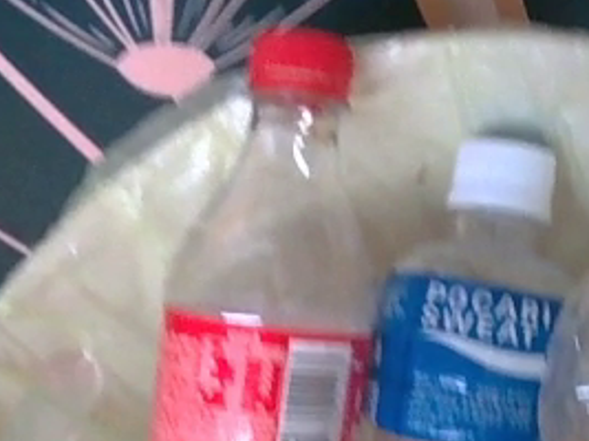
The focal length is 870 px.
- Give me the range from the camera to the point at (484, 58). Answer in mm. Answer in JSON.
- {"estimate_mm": 251}
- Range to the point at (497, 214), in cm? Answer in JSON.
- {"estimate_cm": 25.5}
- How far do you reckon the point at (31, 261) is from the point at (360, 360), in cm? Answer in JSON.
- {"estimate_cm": 11.3}
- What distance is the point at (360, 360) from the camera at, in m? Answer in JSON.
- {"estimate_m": 0.241}
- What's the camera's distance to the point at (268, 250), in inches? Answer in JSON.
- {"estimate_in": 9.5}
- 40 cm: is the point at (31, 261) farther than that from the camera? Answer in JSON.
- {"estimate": false}
